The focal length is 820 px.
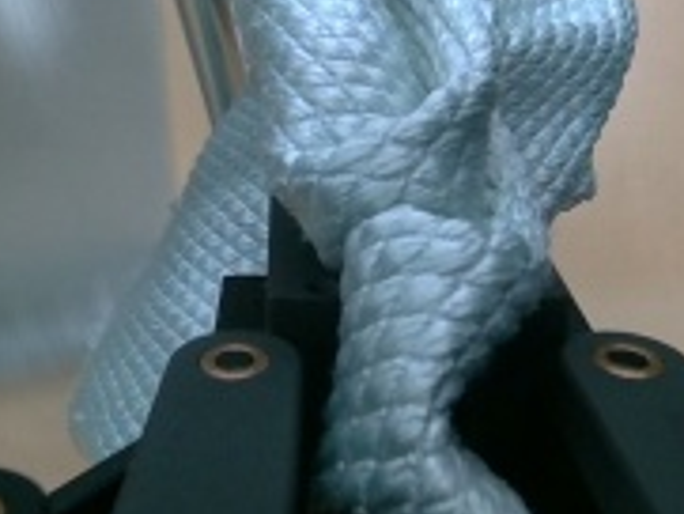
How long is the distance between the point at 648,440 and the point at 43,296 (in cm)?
20.8

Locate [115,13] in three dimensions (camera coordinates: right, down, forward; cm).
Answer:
(-9.2, -9.9, 32.4)

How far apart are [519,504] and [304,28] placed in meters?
0.053

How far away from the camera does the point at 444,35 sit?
8.7 centimetres

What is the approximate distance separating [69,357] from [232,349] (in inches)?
6.60

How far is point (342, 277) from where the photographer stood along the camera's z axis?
8.2 centimetres

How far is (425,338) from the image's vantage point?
0.249 ft

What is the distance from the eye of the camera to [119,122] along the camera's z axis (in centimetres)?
28.4

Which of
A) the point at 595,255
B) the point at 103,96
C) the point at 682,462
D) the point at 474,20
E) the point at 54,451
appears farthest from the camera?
the point at 103,96

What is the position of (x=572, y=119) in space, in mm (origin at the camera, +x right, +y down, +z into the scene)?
(28, -17, 102)

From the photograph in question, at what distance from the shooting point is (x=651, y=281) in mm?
234

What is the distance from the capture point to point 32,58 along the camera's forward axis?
30.9 centimetres

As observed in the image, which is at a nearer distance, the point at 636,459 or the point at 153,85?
the point at 636,459

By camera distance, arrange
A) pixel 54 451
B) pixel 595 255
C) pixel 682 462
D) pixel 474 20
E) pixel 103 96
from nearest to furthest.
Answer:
1. pixel 682 462
2. pixel 474 20
3. pixel 54 451
4. pixel 595 255
5. pixel 103 96

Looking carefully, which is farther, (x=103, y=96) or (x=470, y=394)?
(x=103, y=96)

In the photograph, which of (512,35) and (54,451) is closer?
(512,35)

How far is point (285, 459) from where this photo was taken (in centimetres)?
6.2

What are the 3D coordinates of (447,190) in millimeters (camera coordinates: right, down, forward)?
(11, -7, 84)

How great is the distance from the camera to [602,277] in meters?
0.236

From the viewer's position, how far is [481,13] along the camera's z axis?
0.088 metres

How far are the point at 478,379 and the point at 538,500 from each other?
12 mm

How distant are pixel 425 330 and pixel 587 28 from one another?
0.047 metres
